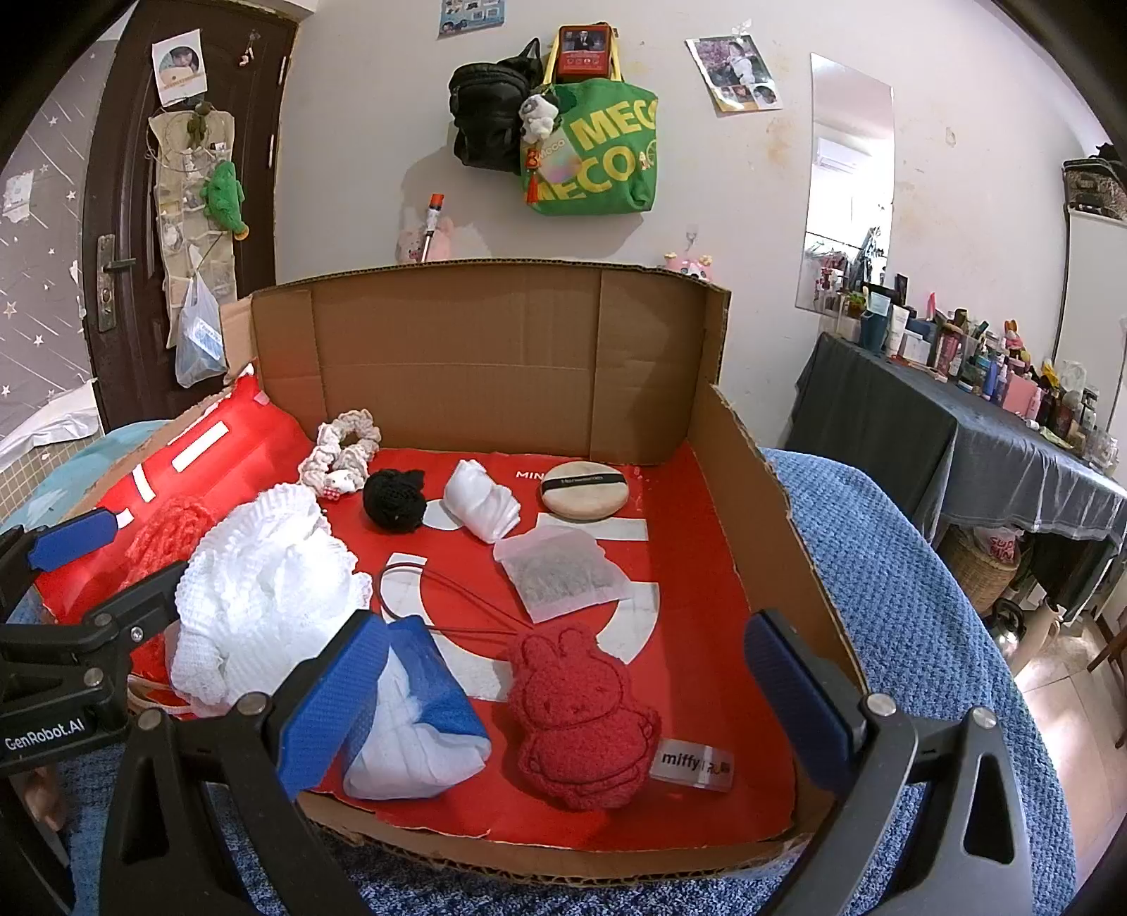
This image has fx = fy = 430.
Q: A robot reported the round puff as the less distant object compared with the red bunny plush. Was that report accurate?
A: No.
Q: Would a student be correct in claiming the camera is closer to the round puff than to the red bunny plush?
A: No.
